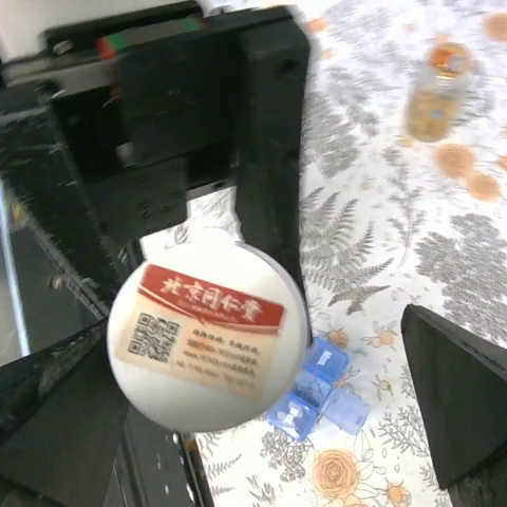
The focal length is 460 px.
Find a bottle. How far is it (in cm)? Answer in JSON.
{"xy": [443, 76], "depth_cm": 39.6}
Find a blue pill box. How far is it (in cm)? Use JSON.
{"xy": [312, 401], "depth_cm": 40.0}
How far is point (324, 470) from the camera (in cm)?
39.7
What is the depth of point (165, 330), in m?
0.092
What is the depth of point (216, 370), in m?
0.092
